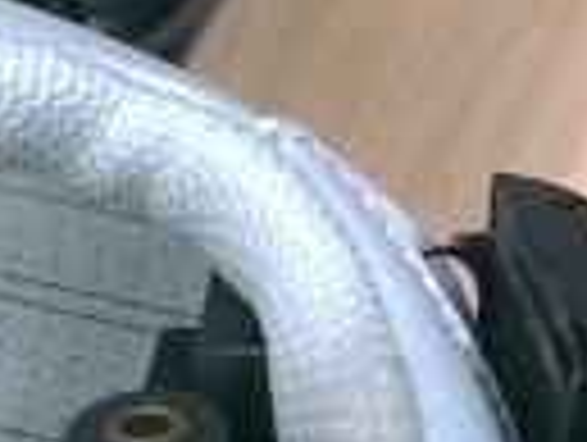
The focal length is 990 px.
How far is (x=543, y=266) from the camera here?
0.092 m

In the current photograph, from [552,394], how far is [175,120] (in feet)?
0.142

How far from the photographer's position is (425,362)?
83 mm

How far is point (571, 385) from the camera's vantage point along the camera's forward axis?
0.081 metres

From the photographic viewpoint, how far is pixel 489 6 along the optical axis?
17.05 inches

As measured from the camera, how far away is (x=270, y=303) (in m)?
0.089

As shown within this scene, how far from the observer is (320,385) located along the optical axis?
3.19 inches

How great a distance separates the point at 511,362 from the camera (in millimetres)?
97

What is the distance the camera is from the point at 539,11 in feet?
1.419

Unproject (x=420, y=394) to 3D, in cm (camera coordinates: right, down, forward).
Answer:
(1.1, 1.4, 8.0)

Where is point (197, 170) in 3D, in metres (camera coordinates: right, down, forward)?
(-0.009, -0.005, 0.095)

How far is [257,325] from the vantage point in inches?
3.57

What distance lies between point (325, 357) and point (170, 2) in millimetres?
269

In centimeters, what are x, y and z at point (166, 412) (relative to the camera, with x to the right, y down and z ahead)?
(-1.0, 1.5, 7.9)

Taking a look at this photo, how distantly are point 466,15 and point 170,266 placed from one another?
12.64 inches
